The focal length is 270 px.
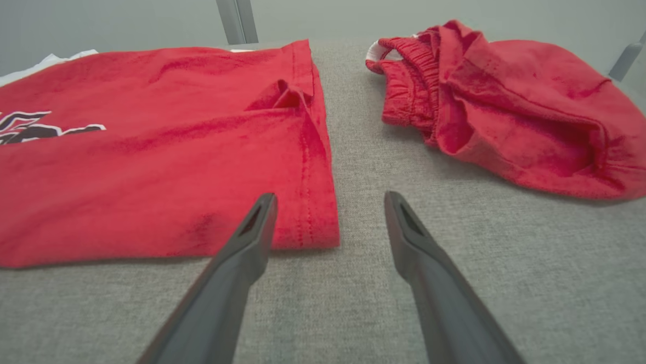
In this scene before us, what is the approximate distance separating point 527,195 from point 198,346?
17.4 cm

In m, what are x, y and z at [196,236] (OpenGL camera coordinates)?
(-0.063, -0.027, -0.134)

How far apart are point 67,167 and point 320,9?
0.600 m

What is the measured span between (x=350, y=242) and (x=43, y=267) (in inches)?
6.26

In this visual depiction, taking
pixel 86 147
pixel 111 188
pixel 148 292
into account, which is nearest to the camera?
pixel 148 292

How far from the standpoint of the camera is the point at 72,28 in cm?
58.8

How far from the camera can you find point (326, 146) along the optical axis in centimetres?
16.2

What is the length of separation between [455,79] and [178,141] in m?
0.173

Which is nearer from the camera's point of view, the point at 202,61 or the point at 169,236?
the point at 169,236

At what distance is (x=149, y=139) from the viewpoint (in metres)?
0.174

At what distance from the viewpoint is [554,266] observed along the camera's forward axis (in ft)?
0.418

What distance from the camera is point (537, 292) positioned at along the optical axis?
120 mm

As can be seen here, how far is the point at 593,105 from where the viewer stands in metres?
0.176

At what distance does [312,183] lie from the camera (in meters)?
0.144

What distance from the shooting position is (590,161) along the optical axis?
0.150 metres

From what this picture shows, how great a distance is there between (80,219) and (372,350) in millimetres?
155

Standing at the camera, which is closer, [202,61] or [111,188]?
[111,188]

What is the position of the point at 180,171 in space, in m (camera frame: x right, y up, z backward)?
(-0.084, 0.006, -0.158)

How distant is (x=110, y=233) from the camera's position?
0.435 ft

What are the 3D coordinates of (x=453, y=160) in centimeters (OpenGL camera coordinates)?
(8.2, 1.4, -17.1)

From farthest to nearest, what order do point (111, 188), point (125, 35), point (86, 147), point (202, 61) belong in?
point (125, 35), point (202, 61), point (86, 147), point (111, 188)

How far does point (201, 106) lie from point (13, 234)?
5.19 inches

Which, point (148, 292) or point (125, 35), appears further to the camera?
point (125, 35)
